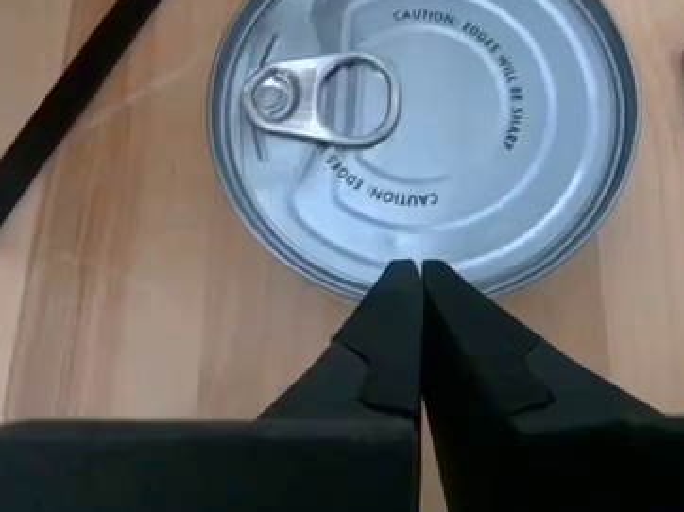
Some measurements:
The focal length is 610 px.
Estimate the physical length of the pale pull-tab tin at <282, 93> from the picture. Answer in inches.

1.4 in.

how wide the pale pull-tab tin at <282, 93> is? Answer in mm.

21 mm.

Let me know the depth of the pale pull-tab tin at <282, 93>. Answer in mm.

139 mm.

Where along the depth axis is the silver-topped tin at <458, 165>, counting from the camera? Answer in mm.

135 mm.

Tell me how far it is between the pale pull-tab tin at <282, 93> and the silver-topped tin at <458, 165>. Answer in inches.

1.7 in.

